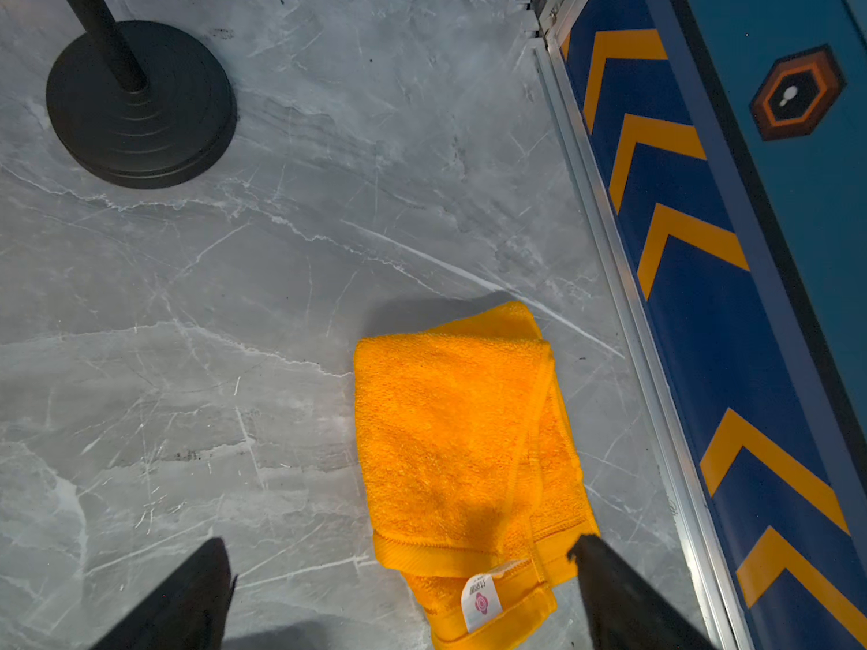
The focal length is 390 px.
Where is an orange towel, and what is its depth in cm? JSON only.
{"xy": [468, 458], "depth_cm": 24.5}
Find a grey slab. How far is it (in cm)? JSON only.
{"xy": [110, 340], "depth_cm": 24.3}
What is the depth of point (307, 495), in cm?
24.3
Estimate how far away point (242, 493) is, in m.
0.237
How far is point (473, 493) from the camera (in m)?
0.240
